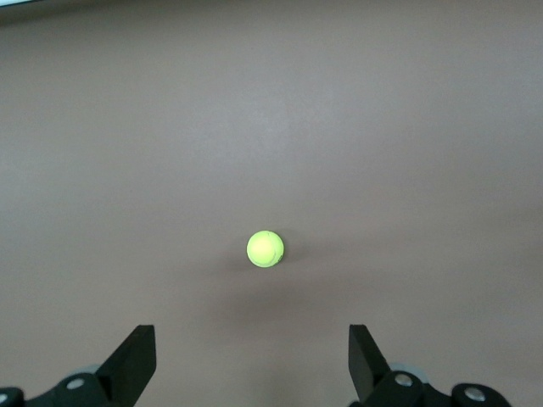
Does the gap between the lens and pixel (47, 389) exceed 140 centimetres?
no
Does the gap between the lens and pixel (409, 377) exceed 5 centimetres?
yes
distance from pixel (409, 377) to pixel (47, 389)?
My estimate is 73.9 centimetres.
